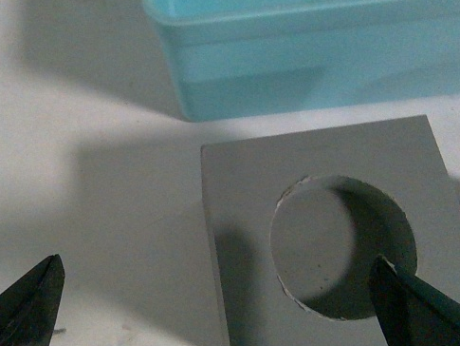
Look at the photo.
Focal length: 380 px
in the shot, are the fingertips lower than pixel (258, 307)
No.
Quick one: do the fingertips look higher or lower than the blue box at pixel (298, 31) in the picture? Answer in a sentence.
In the picture, the fingertips appear lower than the blue box at pixel (298, 31).
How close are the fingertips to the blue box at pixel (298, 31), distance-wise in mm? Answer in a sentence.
From the end effector fingertips to the blue box at pixel (298, 31) it is 100 millimeters.
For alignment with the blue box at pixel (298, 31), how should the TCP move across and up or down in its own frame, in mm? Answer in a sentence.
The alignment correction needed for the blue box at pixel (298, 31) in the end effector's frame is 40 millimeters right and 45 millimeters up.
